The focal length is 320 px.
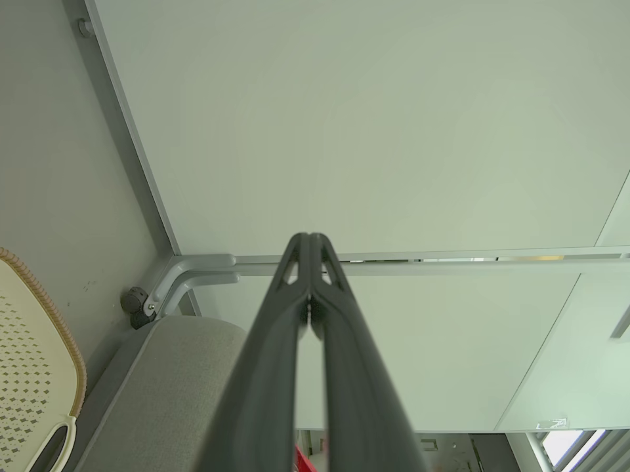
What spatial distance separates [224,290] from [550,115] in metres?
0.94

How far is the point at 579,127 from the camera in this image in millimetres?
683

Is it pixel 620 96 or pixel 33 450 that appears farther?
pixel 620 96

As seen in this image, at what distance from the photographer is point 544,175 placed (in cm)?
75.2

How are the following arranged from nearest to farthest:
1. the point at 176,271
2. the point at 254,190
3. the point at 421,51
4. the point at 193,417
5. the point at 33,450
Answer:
the point at 33,450
the point at 193,417
the point at 421,51
the point at 254,190
the point at 176,271

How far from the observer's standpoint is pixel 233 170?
760 mm

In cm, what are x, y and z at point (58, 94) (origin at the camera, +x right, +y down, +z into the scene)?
(-49.6, -27.4, 57.3)

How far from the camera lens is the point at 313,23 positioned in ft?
1.91

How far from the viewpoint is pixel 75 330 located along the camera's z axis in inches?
24.15

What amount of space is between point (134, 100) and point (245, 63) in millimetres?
261

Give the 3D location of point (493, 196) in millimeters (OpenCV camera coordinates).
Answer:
(433, -97, 789)

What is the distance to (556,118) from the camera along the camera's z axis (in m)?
0.67

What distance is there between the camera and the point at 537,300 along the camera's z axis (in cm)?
98.2

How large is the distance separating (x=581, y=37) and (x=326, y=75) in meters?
0.48

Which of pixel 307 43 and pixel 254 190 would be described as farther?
pixel 254 190

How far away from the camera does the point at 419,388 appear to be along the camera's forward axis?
4.156 ft

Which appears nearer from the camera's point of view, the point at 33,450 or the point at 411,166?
the point at 33,450

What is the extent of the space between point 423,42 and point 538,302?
83.0cm

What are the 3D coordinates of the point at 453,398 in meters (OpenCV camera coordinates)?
(0.550, 0.643, 1.298)

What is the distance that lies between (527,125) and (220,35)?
0.66 m

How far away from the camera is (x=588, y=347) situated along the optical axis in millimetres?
1100

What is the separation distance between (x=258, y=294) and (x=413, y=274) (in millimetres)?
470

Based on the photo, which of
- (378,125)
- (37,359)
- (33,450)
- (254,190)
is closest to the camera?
(33,450)
